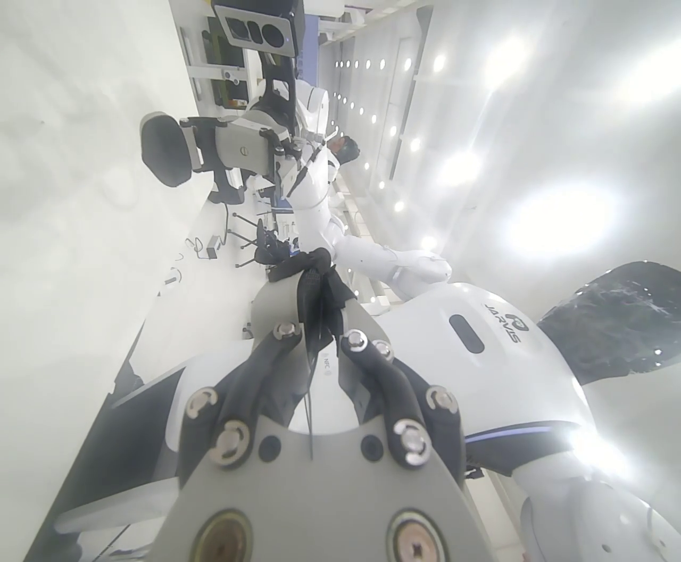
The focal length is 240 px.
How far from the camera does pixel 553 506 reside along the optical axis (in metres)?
0.29

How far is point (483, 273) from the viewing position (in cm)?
425.8

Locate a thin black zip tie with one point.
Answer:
[310, 379]

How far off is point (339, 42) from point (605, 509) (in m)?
8.27

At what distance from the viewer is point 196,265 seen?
6.997ft

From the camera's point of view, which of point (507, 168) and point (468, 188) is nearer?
point (507, 168)

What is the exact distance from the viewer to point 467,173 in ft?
14.03

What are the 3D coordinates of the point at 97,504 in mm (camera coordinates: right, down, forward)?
(-391, 381, 402)

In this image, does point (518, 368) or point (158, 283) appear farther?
point (158, 283)

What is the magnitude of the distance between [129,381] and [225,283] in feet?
7.57

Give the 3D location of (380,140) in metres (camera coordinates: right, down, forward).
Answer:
(1.340, -3.527, 6.050)

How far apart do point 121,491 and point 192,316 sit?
181.1 cm

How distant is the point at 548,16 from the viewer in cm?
308.0

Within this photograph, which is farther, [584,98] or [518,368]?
[584,98]

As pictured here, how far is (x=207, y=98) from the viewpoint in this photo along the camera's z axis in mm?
2432

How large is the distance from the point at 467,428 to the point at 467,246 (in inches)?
191.72

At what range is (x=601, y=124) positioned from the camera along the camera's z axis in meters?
2.77

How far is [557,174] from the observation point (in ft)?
10.44
